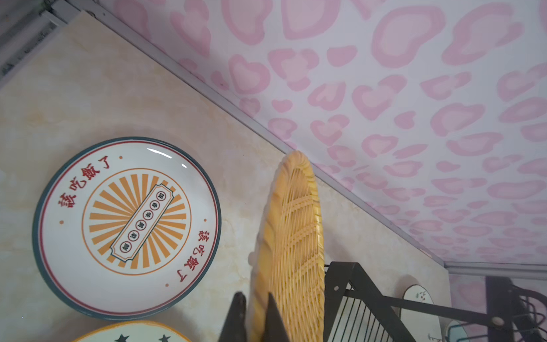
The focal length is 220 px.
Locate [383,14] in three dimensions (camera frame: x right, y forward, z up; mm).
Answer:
(124, 274, 168)

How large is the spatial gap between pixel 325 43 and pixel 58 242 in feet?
1.26

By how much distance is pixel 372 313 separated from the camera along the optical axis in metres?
0.50

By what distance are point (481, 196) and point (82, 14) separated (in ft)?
2.50

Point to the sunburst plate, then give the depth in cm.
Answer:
(128, 227), 25.3 cm

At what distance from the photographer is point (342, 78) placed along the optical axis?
347mm

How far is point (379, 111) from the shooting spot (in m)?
0.38

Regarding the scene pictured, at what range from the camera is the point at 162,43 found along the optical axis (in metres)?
0.35

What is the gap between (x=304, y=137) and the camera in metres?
0.47

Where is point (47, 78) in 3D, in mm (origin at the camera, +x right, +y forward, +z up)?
(-274, 244, 104)

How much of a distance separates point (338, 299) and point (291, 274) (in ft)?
0.84

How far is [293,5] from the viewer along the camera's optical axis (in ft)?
0.92

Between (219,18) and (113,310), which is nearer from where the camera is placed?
(113,310)

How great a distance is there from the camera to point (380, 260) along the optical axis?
1.860 ft

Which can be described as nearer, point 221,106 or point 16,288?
point 16,288

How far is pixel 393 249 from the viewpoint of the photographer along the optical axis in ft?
2.02

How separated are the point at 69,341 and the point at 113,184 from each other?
0.518ft

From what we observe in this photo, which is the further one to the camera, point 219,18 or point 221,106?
point 221,106
